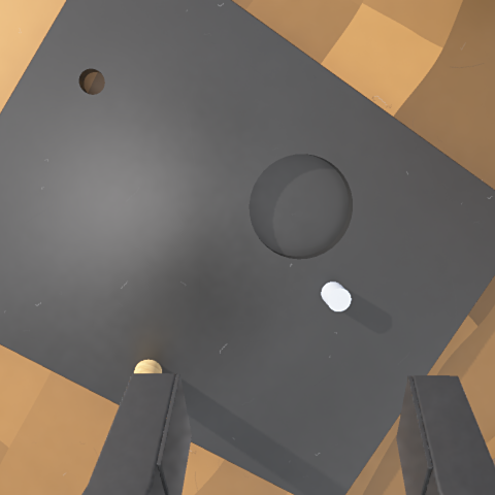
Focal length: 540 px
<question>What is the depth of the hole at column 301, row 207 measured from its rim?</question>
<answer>0.6 cm</answer>
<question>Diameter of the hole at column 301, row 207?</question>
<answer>4.5 cm</answer>
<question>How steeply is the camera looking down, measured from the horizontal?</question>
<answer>79 degrees</answer>
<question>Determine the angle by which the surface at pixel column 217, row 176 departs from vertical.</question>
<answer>90 degrees</answer>
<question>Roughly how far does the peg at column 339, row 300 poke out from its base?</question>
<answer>1.2 cm</answer>
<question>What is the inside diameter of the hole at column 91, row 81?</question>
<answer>1.0 cm</answer>
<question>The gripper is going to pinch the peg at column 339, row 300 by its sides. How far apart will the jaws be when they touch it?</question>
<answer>1.0 cm</answer>
